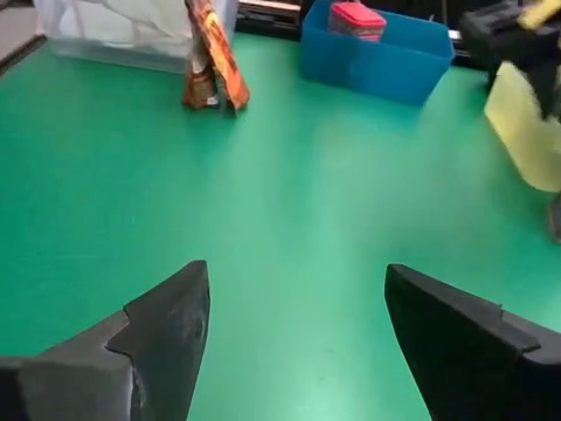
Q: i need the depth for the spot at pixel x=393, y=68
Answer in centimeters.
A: About 46.6 centimetres from the camera.
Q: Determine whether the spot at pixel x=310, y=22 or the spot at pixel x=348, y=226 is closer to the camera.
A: The nearer one is the spot at pixel x=348, y=226.
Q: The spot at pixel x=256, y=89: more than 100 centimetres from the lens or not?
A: No.
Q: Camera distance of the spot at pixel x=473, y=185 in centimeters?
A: Roughly 39.1 centimetres.
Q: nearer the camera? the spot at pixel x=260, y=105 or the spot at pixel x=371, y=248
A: Closer: the spot at pixel x=371, y=248
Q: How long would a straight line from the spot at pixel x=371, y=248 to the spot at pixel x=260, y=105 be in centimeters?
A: It's about 22.5 centimetres.
